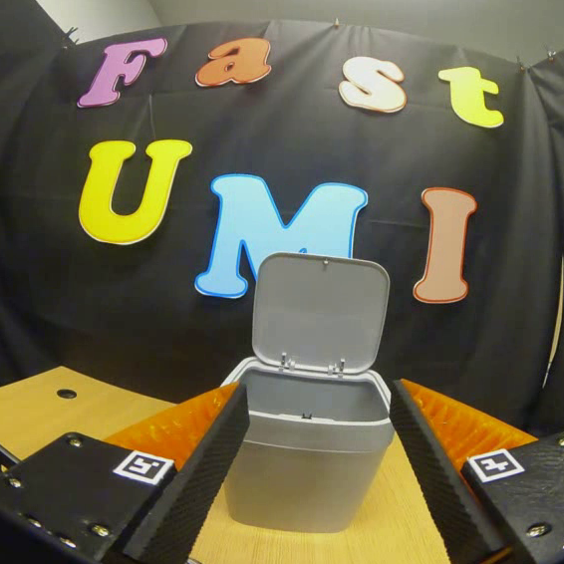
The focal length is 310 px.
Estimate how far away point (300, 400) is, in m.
0.45
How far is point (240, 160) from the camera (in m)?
0.67
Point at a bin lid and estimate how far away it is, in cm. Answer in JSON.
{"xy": [318, 292], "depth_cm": 43.7}
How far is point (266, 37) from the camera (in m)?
0.73
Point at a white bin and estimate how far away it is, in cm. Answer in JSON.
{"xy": [318, 436], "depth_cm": 24.5}
